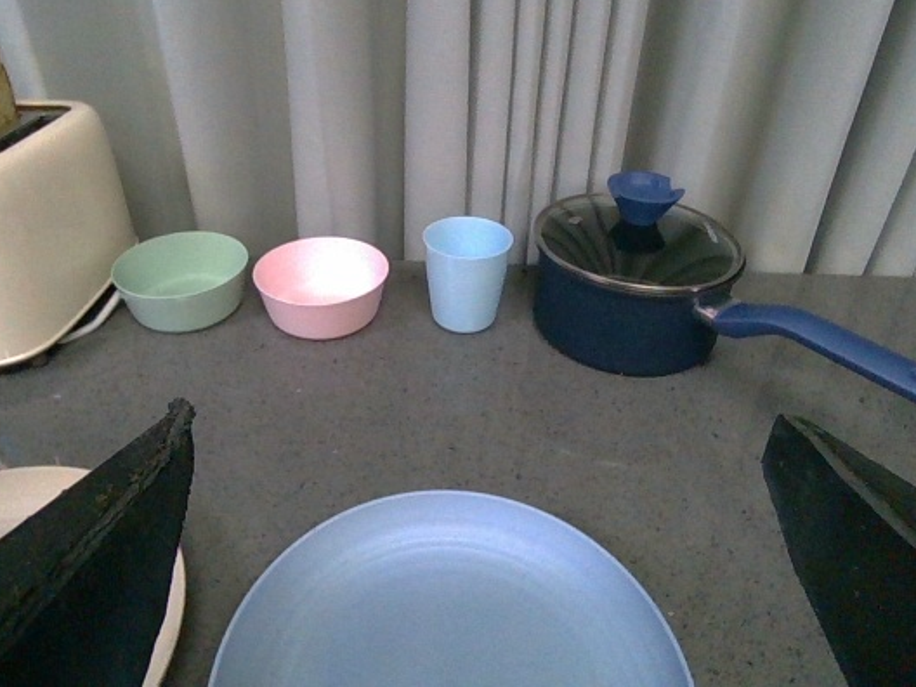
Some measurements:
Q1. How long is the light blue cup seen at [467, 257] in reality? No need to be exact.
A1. About 10 cm.

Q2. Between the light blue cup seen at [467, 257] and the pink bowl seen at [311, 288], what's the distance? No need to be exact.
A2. roughly 17 cm

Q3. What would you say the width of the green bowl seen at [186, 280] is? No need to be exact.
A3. Best guess: 11 cm.

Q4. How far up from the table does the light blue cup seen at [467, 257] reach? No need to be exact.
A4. It's 8 cm tall.

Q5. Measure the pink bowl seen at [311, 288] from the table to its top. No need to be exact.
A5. It's 4 cm tall.

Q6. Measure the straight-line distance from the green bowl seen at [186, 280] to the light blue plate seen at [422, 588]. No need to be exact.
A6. The distance is about 39 cm.

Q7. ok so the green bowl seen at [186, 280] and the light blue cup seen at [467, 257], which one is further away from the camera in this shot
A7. I'd go with the green bowl.

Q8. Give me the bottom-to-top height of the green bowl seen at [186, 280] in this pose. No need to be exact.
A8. Its top is 4 cm up.

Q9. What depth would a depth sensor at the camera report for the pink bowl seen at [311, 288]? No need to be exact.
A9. It's roughly 64 cm from the lens.

